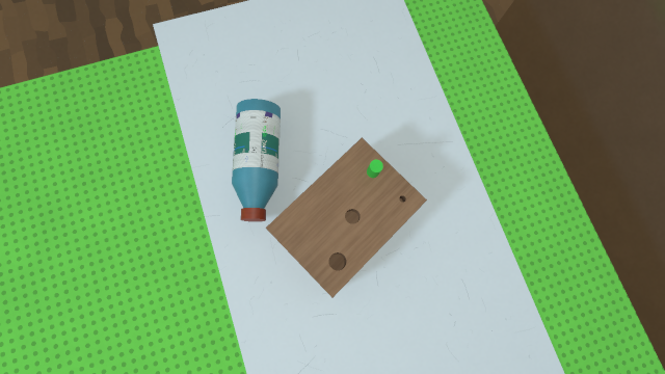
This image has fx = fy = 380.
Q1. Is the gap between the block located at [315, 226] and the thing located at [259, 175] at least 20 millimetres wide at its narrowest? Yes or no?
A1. No

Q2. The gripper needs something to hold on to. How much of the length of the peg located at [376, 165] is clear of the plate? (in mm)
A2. 25

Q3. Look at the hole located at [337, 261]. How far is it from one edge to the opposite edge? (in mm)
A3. 19

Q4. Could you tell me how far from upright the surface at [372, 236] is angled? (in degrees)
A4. 90

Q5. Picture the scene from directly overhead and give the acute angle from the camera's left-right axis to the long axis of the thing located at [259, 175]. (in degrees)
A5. 90

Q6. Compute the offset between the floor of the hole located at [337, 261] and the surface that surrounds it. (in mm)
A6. 24

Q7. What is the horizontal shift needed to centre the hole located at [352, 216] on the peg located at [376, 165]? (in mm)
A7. 58

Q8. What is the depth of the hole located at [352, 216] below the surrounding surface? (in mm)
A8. 15

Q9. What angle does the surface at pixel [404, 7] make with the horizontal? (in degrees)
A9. 6

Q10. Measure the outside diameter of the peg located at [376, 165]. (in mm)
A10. 15

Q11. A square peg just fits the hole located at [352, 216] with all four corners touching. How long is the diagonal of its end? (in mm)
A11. 17

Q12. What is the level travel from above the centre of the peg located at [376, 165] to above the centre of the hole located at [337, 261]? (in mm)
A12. 111

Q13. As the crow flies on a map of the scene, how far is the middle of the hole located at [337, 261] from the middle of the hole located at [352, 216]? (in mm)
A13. 53

